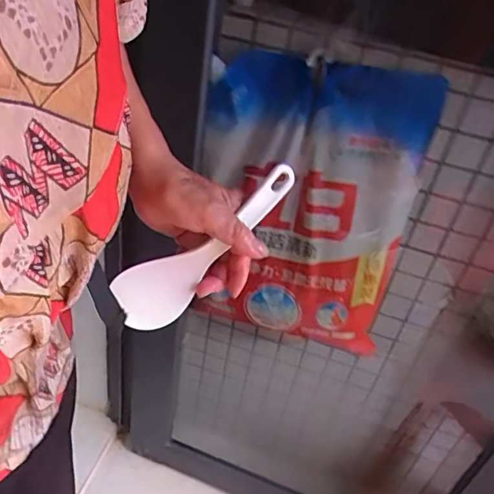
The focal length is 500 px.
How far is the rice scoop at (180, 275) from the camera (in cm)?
42.0
